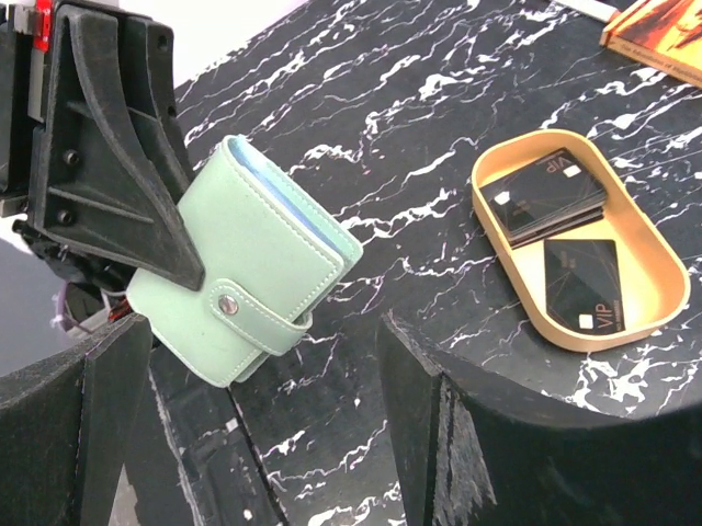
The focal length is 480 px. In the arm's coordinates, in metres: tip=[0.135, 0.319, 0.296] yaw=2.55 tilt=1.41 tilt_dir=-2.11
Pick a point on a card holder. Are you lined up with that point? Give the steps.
Card holder: pixel (280, 252)
Where the gripper would land if lowered vertically: (389, 455)
Offset right in the picture ≈ -0.003 m
Offset up in the picture ≈ 0.042 m
Picture right, in the arm's axes = (cos(yaw), sin(yaw)) = (cos(2.55), sin(2.55)) = (-0.830, 0.558)
Picture up, in the arm's axes = (-sin(yaw), cos(yaw)) = (-0.558, -0.830)
Move = offset right × picture right + offset up × picture up = -0.003 × (-0.830, 0.558) + 0.042 × (-0.558, -0.830) = (-0.021, -0.037) m
Goal = tip + move = (0.135, 0.319) + (-0.021, -0.037) = (0.114, 0.282) m
Distance to move = √((-0.021)² + (-0.037)²) = 0.043 m
Lined up (within 0.02 m)? 0.043 ≥ 0.02, so no
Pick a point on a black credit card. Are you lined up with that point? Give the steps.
Black credit card: pixel (580, 260)
Where the gripper would land if lowered vertically: (389, 455)
Offset right in the picture ≈ 0.178 m
Offset up in the picture ≈ 0.139 m
Picture right, in the arm's axes = (cos(yaw), sin(yaw)) = (cos(2.55), sin(2.55)) = (-0.830, 0.558)
Picture up, in the arm's axes = (-sin(yaw), cos(yaw)) = (-0.558, -0.830)
Move = offset right × picture right + offset up × picture up = 0.178 × (-0.830, 0.558) + 0.139 × (-0.558, -0.830) = (-0.225, -0.016) m
Goal = tip + move = (0.135, 0.319) + (-0.225, -0.016) = (-0.090, 0.303) m
Distance to move = √((-0.225)² + (-0.016)²) = 0.226 m
Lined up (within 0.02 m)? 0.226 ≥ 0.02, so no
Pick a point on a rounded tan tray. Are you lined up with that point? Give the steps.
Rounded tan tray: pixel (655, 278)
Where the gripper would land if lowered vertically: (389, 455)
Offset right in the picture ≈ 0.220 m
Offset up in the picture ≈ 0.110 m
Picture right, in the arm's axes = (cos(yaw), sin(yaw)) = (cos(2.55), sin(2.55)) = (-0.830, 0.558)
Picture up, in the arm's axes = (-sin(yaw), cos(yaw)) = (-0.558, -0.830)
Move = offset right × picture right + offset up × picture up = 0.220 × (-0.830, 0.558) + 0.110 × (-0.558, -0.830) = (-0.244, 0.031) m
Goal = tip + move = (0.135, 0.319) + (-0.244, 0.031) = (-0.109, 0.350) m
Distance to move = √((-0.244)² + 0.031²) = 0.246 m
Lined up (within 0.02 m)? 0.246 ≥ 0.02, so no
